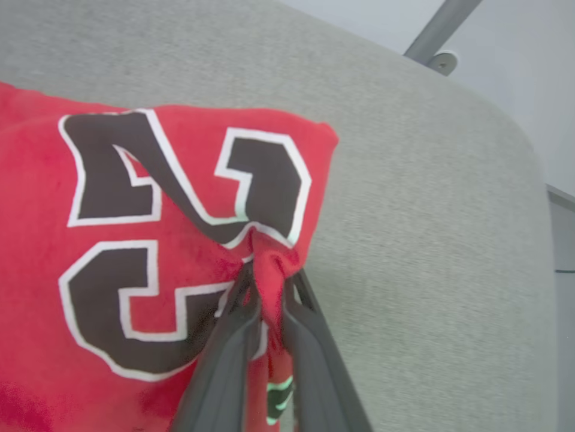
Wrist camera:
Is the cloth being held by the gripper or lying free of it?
The cloth is pinched and held in the gripper's jaws.
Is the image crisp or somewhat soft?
The image is somewhat soft, with the gripper at the bottom looking blurry.
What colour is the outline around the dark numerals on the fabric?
White
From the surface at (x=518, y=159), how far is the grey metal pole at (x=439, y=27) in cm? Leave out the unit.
25.8
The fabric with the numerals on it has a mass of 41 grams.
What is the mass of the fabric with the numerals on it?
The fabric has a mass of 41 grams.
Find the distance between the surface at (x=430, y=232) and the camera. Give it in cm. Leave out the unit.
22.9
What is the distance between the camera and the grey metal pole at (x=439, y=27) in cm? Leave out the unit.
44.6
